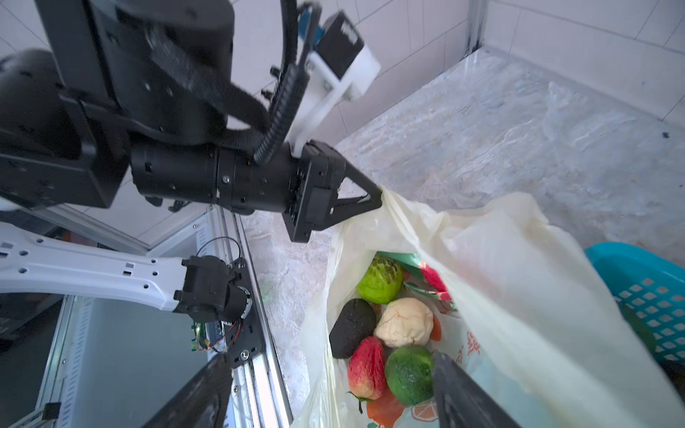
<question>So how far away from us is the dark green oval fruit near (355, 323) in this picture? Use centimeters. Answer in JSON.</question>
<answer>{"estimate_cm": 35.0}</answer>
<question>From where this photo was taken, how far away is the round green fruit near (379, 286)? Use centimeters. Answer in JSON.</question>
<answer>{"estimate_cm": 34.9}</answer>
<question>Measure the width of the dark green oval fruit near (355, 323) from the image. Use centimeters. Answer in JSON.</question>
<answer>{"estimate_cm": 5.0}</answer>
<question>how far apart the round green fruit near (379, 286) and the dark green oval fruit near (355, 323)
Use centimeters. Answer in JSON.</question>
<answer>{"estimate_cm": 6.1}</answer>
